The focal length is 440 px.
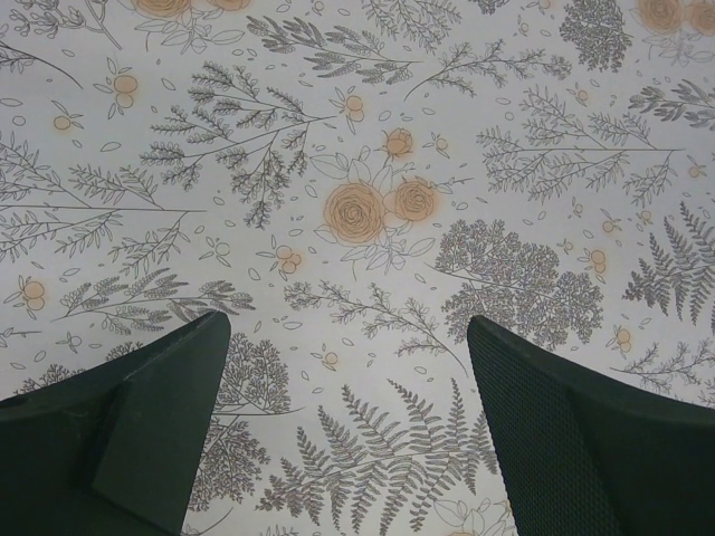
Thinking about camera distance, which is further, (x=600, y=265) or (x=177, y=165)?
(x=600, y=265)

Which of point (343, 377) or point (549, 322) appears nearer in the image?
point (343, 377)

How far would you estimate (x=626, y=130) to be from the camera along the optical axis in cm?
32.0

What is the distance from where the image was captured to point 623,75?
321mm

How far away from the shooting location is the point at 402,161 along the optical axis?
287mm

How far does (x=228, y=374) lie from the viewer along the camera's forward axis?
10.30 inches

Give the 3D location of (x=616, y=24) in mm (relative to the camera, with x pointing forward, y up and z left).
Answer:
(322, 185, -199)

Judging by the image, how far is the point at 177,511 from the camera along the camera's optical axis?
0.11 metres

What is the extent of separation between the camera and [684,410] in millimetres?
72

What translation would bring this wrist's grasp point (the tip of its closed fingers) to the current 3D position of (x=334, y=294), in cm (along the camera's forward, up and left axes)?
(12.6, 0.4, 0.7)

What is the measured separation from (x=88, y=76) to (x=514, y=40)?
279mm

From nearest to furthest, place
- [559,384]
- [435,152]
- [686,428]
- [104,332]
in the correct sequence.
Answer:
[686,428] < [559,384] < [104,332] < [435,152]

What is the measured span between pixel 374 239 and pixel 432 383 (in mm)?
101

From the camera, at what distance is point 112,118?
0.26 meters

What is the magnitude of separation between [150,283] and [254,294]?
6.0 cm

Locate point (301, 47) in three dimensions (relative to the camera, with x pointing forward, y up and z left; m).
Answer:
(0.278, 0.144, 0.030)

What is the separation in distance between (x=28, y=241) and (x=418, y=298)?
0.23m

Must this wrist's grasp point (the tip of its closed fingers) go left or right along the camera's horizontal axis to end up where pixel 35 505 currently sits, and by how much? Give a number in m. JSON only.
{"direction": "left", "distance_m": 0.044}

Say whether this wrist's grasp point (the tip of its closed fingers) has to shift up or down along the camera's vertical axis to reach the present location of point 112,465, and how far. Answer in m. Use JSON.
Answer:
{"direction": "down", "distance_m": 0.017}

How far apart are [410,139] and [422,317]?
0.386 ft

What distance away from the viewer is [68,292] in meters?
0.25

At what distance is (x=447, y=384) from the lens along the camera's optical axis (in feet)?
0.94

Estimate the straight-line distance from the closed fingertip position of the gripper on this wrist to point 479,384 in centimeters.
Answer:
4.7

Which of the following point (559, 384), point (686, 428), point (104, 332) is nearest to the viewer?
point (686, 428)

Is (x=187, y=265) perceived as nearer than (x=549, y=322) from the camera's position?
Yes

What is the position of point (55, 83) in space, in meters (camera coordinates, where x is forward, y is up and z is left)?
(0.251, 0.110, 0.171)

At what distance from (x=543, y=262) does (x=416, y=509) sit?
18.5 cm
